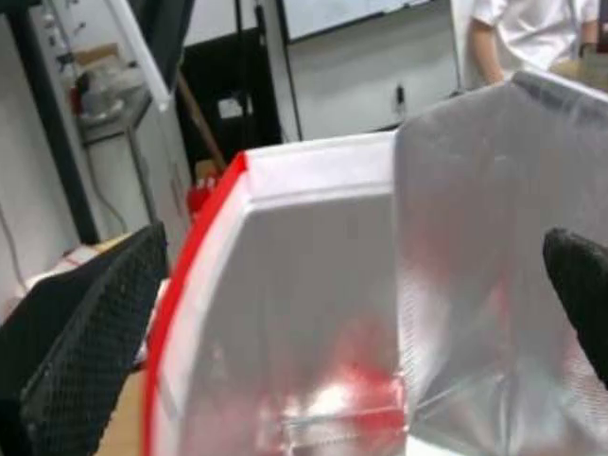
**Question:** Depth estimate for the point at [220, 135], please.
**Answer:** ~261.1cm

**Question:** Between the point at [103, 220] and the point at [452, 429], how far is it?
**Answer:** ~133.9cm

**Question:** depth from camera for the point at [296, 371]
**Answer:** ~35.6cm

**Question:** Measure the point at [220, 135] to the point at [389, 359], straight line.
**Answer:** ~234.8cm

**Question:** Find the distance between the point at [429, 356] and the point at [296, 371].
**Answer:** ~10.8cm

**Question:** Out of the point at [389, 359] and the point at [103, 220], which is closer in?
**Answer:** The point at [389, 359]

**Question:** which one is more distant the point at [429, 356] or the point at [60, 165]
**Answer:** The point at [60, 165]

